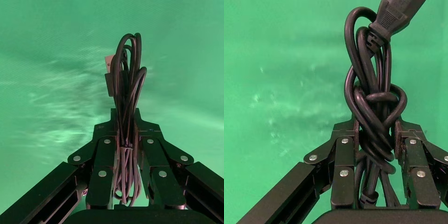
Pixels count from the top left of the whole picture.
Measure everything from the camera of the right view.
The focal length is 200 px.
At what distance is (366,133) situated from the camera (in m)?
0.137

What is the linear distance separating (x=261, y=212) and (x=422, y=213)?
2.32 inches

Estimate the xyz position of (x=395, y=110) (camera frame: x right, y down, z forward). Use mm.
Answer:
(43, -1, 138)

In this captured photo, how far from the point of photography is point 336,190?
86 millimetres

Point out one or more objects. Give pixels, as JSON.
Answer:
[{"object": "power cord", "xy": [374, 112]}]

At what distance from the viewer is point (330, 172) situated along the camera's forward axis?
114 millimetres

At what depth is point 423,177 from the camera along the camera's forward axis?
0.088 metres

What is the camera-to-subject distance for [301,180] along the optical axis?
0.309ft

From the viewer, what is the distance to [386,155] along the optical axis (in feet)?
0.456

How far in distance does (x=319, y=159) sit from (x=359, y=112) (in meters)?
0.045

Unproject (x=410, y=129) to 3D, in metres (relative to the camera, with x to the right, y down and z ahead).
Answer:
(0.051, 0.012, 0.133)

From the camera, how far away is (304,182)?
0.314 feet

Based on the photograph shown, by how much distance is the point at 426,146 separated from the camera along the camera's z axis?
113mm
